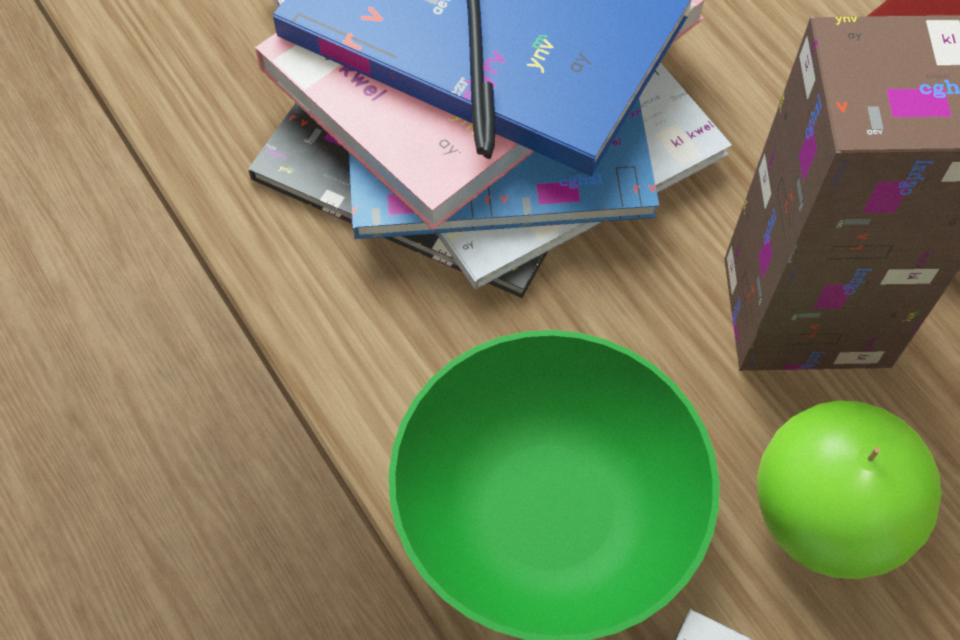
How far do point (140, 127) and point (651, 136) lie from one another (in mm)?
279

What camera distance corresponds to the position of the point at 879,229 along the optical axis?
20.20 inches

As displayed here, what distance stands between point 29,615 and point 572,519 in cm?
112.2

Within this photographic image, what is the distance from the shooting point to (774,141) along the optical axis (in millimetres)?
553

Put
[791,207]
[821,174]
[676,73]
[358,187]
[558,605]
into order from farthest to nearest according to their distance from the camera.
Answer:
[676,73]
[358,187]
[558,605]
[791,207]
[821,174]

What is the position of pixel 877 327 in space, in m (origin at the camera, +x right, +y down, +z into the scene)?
(0.186, 0.004, 0.590)

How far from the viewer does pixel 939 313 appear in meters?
0.646

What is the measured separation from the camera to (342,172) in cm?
67.0

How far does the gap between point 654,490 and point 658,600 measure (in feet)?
0.219

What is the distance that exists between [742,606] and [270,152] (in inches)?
13.17

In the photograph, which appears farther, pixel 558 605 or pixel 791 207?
pixel 558 605

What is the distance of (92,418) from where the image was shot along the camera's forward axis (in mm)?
1632

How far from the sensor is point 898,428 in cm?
54.3

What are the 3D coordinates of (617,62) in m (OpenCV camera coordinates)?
(0.069, -0.129, 0.635)

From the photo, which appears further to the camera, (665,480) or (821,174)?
(665,480)

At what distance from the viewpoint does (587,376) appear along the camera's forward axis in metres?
0.600

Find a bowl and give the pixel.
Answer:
(554, 486)

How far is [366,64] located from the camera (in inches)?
25.23
